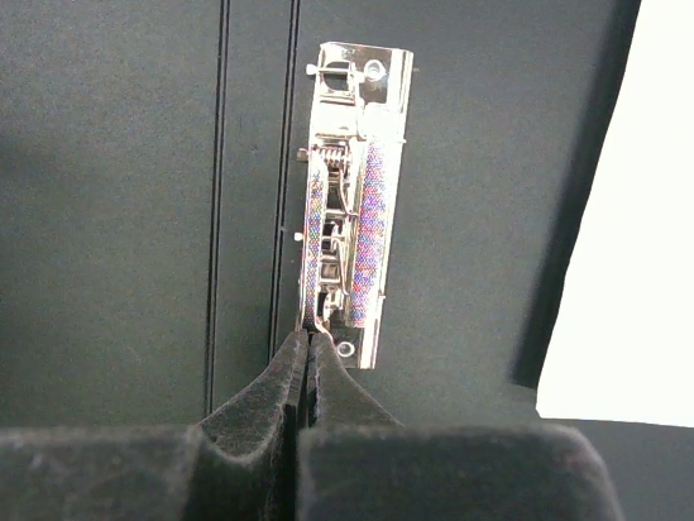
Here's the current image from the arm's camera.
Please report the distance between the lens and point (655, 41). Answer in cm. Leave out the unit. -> 15.8
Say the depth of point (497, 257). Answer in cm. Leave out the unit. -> 16.5
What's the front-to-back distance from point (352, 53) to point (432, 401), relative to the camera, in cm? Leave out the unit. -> 3.1
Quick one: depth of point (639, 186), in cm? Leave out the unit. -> 16.6
